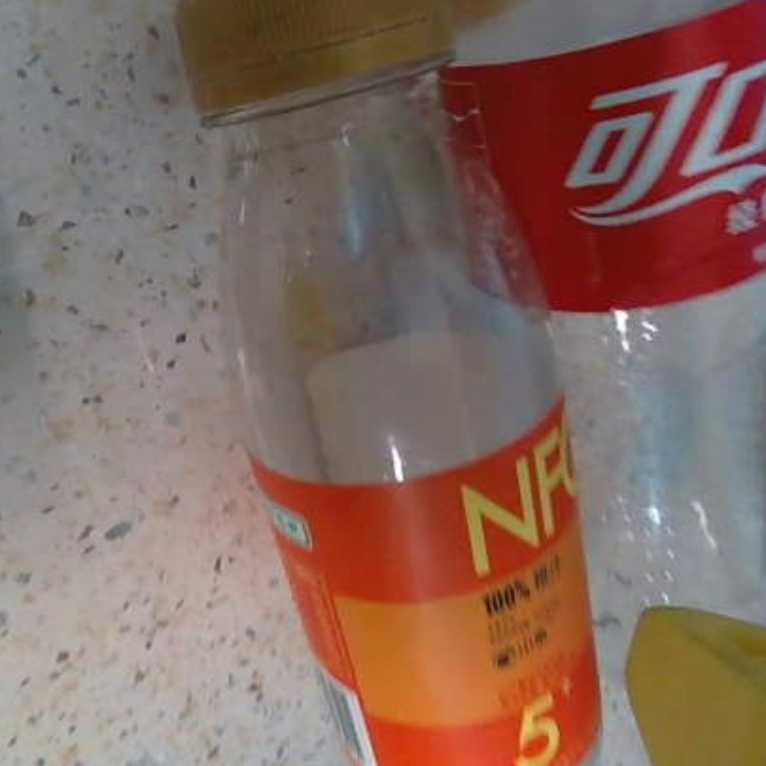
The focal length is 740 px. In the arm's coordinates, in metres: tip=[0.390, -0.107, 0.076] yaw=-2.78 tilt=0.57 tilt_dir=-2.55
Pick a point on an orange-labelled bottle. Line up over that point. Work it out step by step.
Orange-labelled bottle: pixel (407, 488)
Going straight down, the gripper lands at: (117, 454)
Gap right in the picture ≈ 0.025 m
Gap up in the picture ≈ 0.011 m (as if seen from straight overhead; perspective puts the point's pixel below the landing spot)
Picture right, in the arm's axes = (cos(yaw), sin(yaw)) = (cos(-2.78), sin(-2.78)) = (-0.935, -0.354)
Picture up, in the arm's axes = (-sin(yaw), cos(yaw)) = (0.354, -0.935)
Move = gap right · picture right + gap up · picture up = 0.025 · (-0.935, -0.354) + 0.011 · (0.354, -0.935) = (-0.019, -0.019) m
New position = tip + move = (0.390, -0.107) + (-0.019, -0.019) = (0.371, -0.126) m
Length of the move = √((-0.019)² + (-0.019)²) = 0.027 m
Lined up to begin with (within 0.02 m)? 0.027 ≥ 0.02, so no
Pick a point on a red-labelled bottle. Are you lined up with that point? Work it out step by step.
Red-labelled bottle: pixel (672, 203)
Going straight down, the gripper lands at: (117, 454)
Gap right in the picture ≈ 0.074 m
Gap up in the picture ≈ 0.050 m
Picture right, in the arm's axes = (cos(yaw), sin(yaw)) = (cos(-2.78), sin(-2.78)) = (-0.935, -0.354)
Picture up, in the arm's axes = (-sin(yaw), cos(yaw)) = (0.354, -0.935)
Move = gap right · picture right + gap up · picture up = 0.074 · (-0.935, -0.354) + 0.050 · (0.354, -0.935) = (-0.051, -0.073) m
New position = tip + move = (0.390, -0.107) + (-0.051, -0.073) = (0.339, -0.180) m
Length of the move = √((-0.051)² + (-0.073)²) = 0.089 m
Lined up (within 0.02 m)? 0.089 ≥ 0.02, so no
